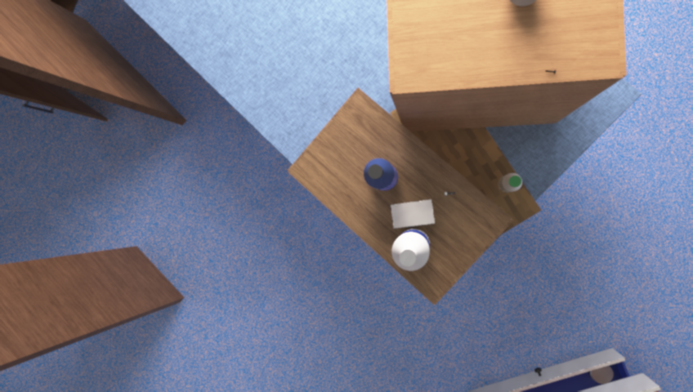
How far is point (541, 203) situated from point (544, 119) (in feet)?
2.398

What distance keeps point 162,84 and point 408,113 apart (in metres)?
1.526

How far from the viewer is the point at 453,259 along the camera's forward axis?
113.5cm

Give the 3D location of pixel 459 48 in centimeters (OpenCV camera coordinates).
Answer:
(21.8, -28.4, 91.6)

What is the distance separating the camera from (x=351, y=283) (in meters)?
2.051

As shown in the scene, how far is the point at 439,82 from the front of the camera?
92.1cm

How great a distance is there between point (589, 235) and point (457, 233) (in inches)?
40.41

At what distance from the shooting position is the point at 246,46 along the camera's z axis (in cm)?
151.2

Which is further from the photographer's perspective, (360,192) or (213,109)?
(213,109)

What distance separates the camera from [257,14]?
150.8 centimetres

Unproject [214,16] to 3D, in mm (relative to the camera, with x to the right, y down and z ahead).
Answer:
(-425, -578, 1534)

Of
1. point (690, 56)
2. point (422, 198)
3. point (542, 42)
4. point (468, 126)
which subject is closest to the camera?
point (542, 42)

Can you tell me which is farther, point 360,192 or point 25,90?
point 25,90

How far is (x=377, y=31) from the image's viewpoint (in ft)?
4.718

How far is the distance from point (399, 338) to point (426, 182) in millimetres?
1069

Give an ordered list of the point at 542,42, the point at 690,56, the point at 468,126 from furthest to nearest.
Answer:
the point at 690,56 > the point at 468,126 > the point at 542,42

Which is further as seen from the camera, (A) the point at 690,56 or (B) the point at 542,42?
(A) the point at 690,56

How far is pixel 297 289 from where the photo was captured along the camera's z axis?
6.868 ft

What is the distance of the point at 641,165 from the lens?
73.09 inches

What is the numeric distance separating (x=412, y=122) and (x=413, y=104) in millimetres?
226

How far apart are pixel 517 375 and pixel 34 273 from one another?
183.0 cm

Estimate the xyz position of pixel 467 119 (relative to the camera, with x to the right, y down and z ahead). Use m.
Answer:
(0.317, -0.199, 1.243)

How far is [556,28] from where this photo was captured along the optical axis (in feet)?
2.903
